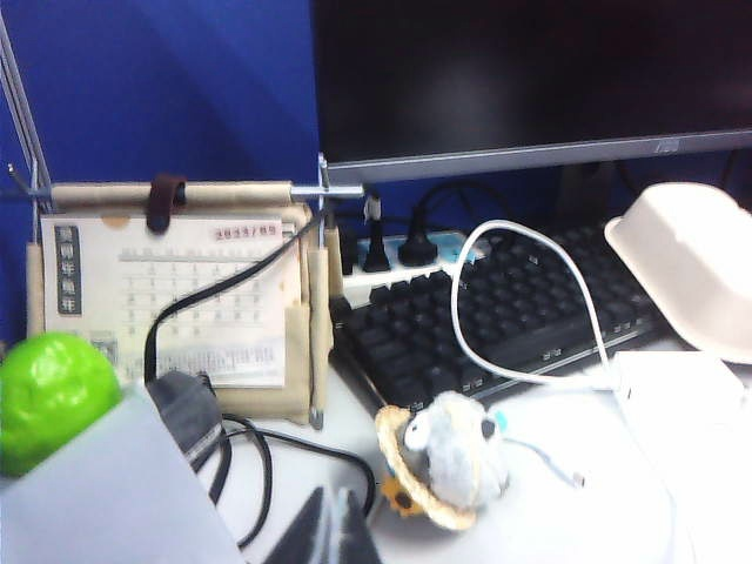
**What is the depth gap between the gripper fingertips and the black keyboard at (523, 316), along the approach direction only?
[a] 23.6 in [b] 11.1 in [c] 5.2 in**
[b]

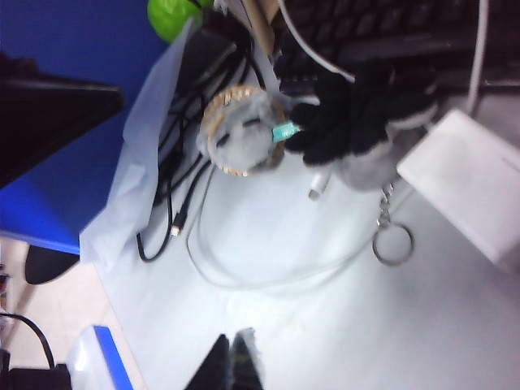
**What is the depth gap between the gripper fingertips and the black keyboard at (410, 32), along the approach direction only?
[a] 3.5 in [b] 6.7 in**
[b]

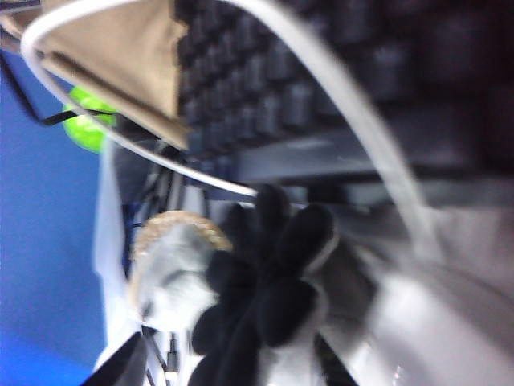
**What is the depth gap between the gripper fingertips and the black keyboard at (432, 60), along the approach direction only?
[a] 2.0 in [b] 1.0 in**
[b]

